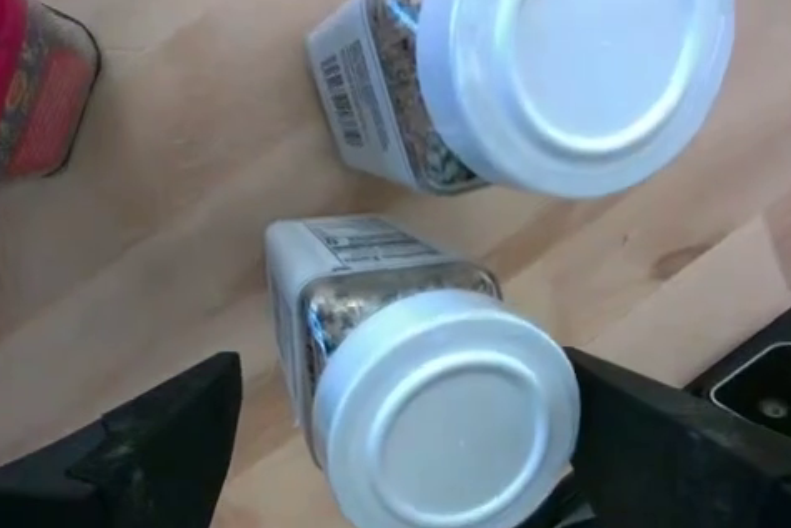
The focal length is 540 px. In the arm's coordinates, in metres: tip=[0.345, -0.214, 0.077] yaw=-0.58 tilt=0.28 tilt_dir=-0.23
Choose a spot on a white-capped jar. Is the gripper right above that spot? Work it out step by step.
White-capped jar: at (522, 80)
Where the gripper would land: (388, 371)
Gap right in the picture ≈ 0.007 m
Gap up in the picture ≈ 0.053 m
Picture right, in the arm's axes = (cos(yaw), sin(yaw)) = (cos(-0.58), sin(-0.58)) = (0.836, -0.548)
Picture up, in the arm's axes = (-sin(yaw), cos(yaw)) = (0.548, 0.836)
Move = gap right · picture right + gap up · picture up = 0.007 · (0.836, -0.548) + 0.053 · (0.548, 0.836) = (0.035, 0.040) m
New position = tip + move = (0.345, -0.214) + (0.035, 0.040) = (0.380, -0.174) m
Length of the move = √(0.035² + 0.040²) = 0.053 m
Lined up (within 0.02 m)? 0.053 ≥ 0.02, so no
